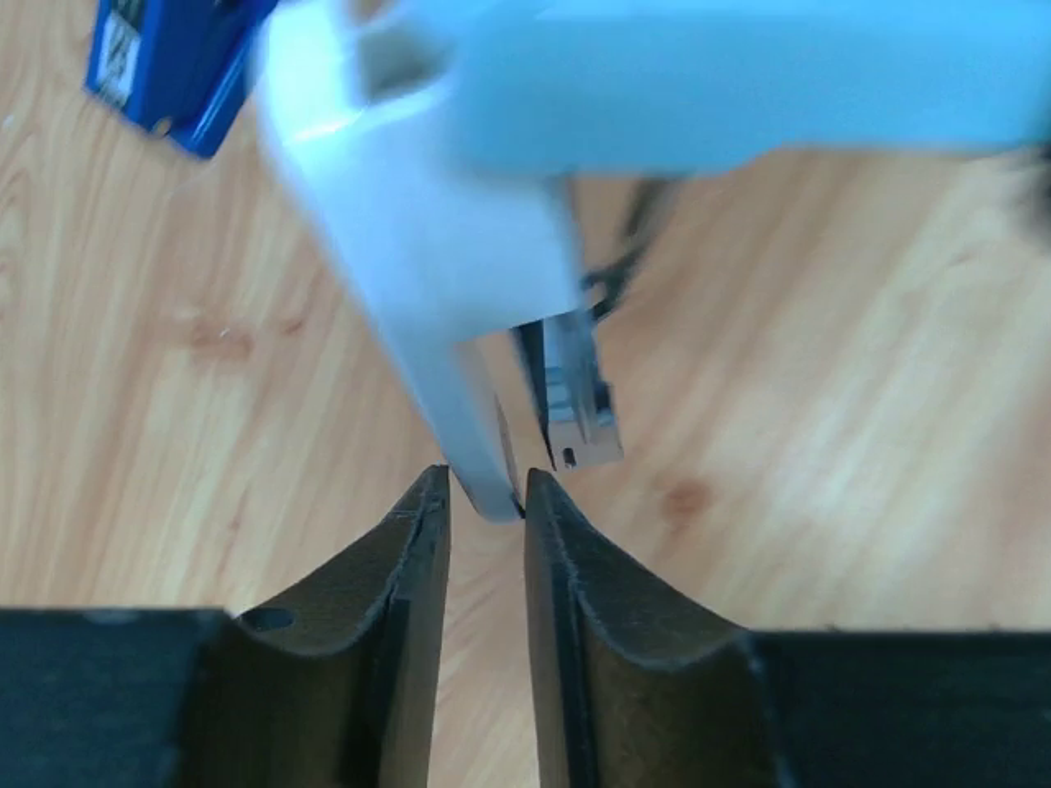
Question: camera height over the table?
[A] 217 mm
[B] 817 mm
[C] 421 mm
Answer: A

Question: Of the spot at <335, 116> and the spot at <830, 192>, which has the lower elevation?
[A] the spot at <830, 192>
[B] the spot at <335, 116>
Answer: A

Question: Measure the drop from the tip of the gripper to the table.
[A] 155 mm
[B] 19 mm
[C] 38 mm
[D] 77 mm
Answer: D

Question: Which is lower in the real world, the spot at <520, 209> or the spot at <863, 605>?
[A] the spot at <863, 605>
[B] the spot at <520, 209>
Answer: A

